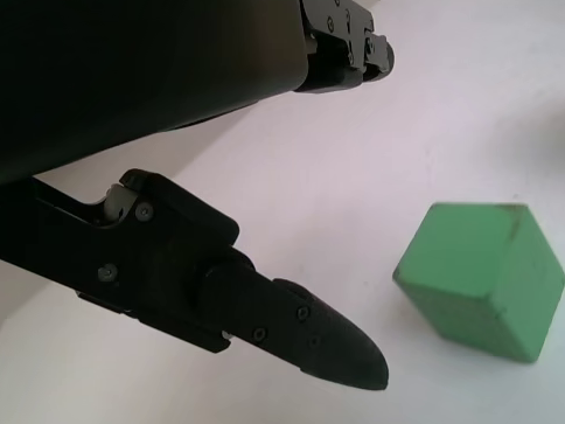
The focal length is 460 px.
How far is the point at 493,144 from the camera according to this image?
298 millimetres

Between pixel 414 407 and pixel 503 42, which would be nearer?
pixel 414 407

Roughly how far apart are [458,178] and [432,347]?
0.383 feet

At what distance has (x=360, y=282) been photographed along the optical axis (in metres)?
0.299

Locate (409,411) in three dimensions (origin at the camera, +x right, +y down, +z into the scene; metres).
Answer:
(0.061, 0.097, 0.230)

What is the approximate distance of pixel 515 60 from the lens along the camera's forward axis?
332 mm

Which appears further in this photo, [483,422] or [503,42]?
[503,42]

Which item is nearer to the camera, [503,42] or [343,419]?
[343,419]

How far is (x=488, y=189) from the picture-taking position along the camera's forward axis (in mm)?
280

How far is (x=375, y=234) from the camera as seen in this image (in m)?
0.317

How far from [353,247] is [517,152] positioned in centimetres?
12.0

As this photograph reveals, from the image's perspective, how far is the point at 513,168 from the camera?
277mm

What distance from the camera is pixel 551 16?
13.34 inches

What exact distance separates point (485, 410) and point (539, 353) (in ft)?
0.115

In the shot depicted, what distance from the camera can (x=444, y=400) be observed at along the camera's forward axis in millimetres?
221

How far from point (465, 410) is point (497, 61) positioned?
0.835 ft

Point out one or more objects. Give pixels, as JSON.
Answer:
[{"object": "green block", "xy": [482, 276]}]

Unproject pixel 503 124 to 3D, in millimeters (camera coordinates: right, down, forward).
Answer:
(146, -58, 302)
